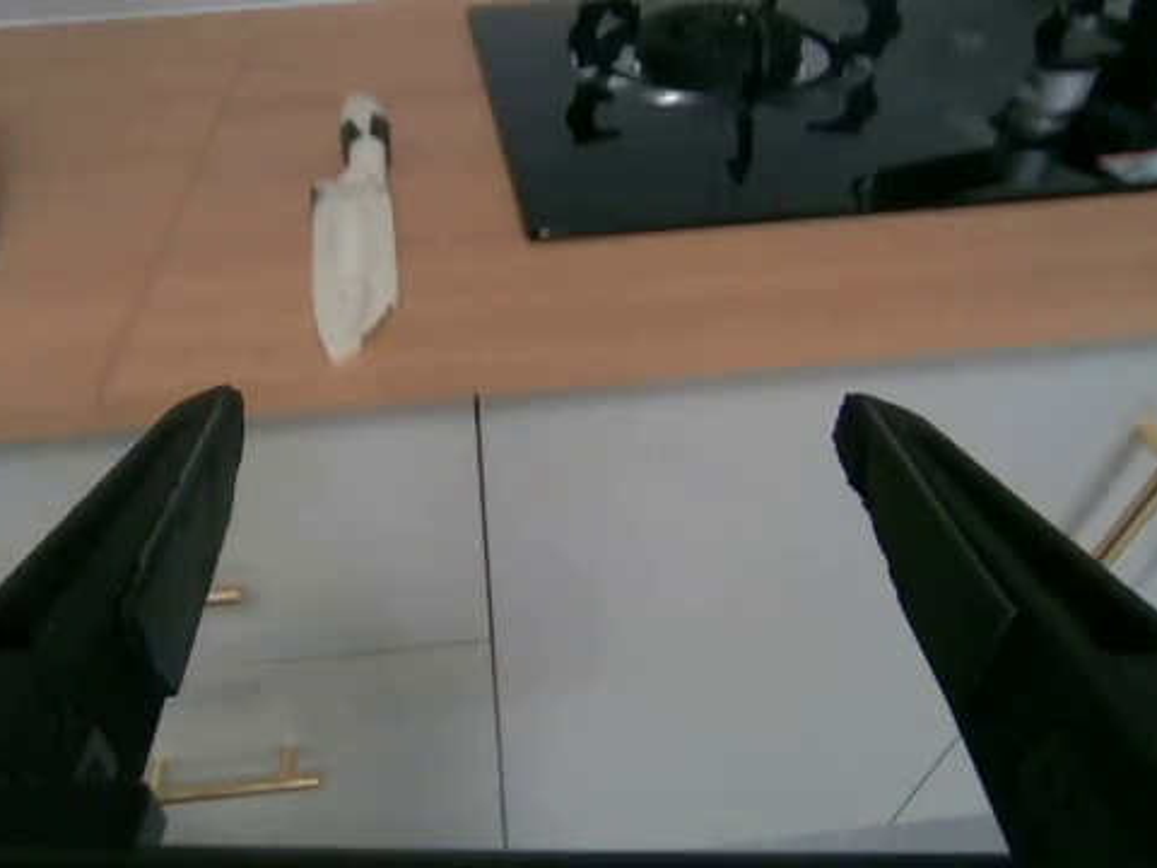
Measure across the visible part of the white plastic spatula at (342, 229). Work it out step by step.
Actual size ≈ 4.0 cm
Edges: (314, 229), (391, 229)
Size in pixels = 391 - 314 = 77 px
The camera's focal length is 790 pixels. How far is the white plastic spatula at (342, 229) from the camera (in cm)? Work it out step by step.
Distance from the camera = focal length * actual size / size in pixels = 790 * 4.0 / 77 = 41.0 cm
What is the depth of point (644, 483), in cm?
46.4
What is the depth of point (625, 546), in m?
0.511
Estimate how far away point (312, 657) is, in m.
0.577
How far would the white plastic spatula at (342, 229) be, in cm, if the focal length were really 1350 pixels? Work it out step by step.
Distance from the camera = focal length * actual size / size in pixels = 1350 * 4.0 / 77 = 70.1 cm
